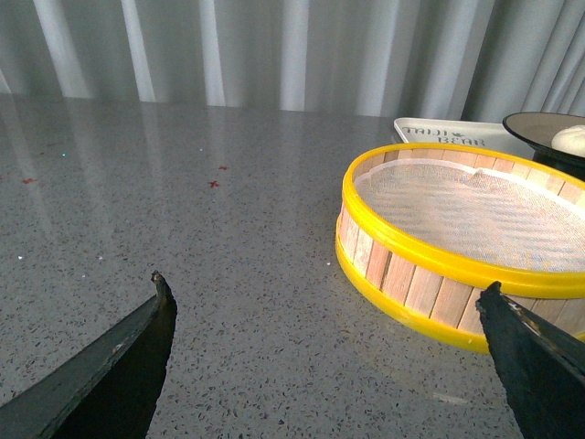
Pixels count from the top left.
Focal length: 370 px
Say the depth of the speckled grey table at pixel column 184, row 230.
349 mm.
What's the distance to the steamer basket at pixel column 430, row 275 from the camera position?
230 mm.
For this image, determine the depth of the surface at column 421, row 149.
387 mm.
In this picture, how far from the camera is the surface at column 103, row 394?
67 mm.
Which is more close to camera, the surface at column 479, row 203 or the surface at column 281, row 133?
The surface at column 479, row 203.
Which has the larger depth value, the surface at column 70, row 222 or the surface at column 558, row 26?
The surface at column 558, row 26.
